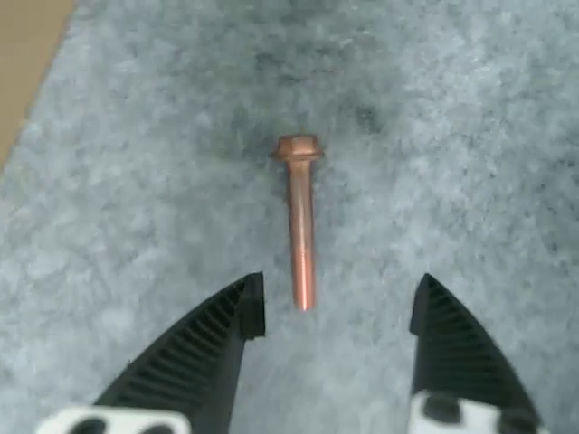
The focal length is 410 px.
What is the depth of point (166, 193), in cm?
17.5
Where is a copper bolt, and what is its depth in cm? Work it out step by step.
Pixel: (301, 226)
Edge pixels: (297, 135), (297, 306)
Apparent size = 306 - 135 = 171 px
Actual size: about 7.5 cm
Distance = focal length * actual size / apparent size = 410 * 7.5 / 171 = 18.0 cm
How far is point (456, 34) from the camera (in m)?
0.169
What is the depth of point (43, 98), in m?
0.167
